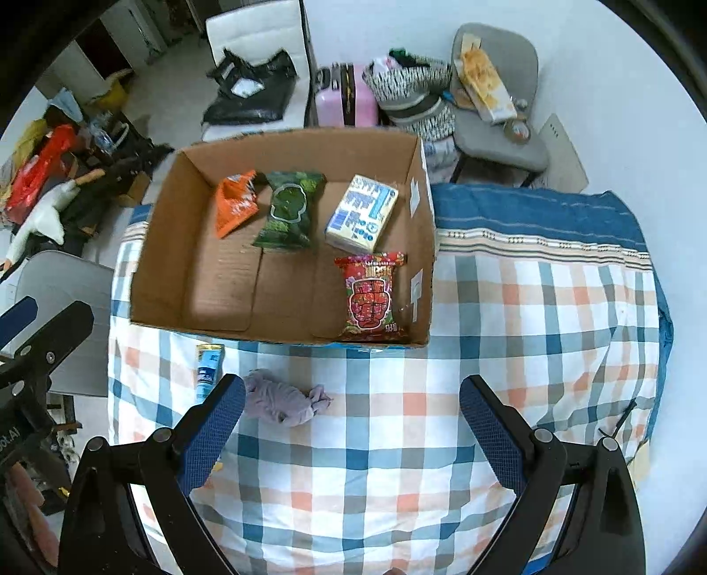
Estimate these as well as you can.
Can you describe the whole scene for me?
A gripper with two black, blue-padded fingers hovers over a surface covered with patterned fabric, where an open box holds a few small packaged items. A crumpled greyish-purple cloth and a small blue package lie in front of the box. Behind it are chairs, bags and a pink case, with a pile of clothes and other clutter off to the left.

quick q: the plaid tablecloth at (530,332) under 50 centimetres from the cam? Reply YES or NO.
YES

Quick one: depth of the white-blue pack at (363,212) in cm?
It's about 31.2 centimetres away.

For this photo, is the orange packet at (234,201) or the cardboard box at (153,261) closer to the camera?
The cardboard box, it seems.

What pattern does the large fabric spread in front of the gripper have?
Blue, white and peach plaid

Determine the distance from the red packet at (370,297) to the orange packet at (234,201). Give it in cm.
22.2 centimetres or so.

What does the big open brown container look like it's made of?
It appears to be made of cardboard.

